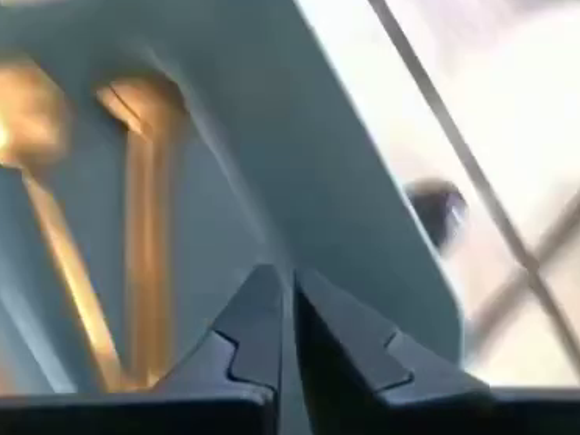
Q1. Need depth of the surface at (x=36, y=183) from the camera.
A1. ~19.3 cm

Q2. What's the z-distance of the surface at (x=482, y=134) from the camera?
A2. ~188.0 cm

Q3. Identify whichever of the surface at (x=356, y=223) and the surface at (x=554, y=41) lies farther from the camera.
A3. the surface at (x=554, y=41)

